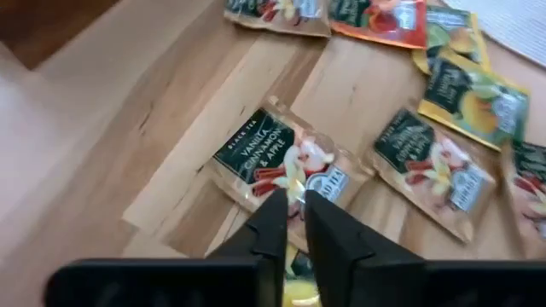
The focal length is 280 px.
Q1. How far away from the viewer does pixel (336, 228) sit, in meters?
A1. 0.073 m.

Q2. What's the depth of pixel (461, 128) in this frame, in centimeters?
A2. 18.8 cm.

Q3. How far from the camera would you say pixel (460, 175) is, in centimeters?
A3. 17.6 cm.

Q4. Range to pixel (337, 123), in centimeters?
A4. 17.8 cm.

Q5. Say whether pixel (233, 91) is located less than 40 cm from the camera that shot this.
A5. Yes.

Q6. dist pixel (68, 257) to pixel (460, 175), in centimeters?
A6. 22.2 cm.

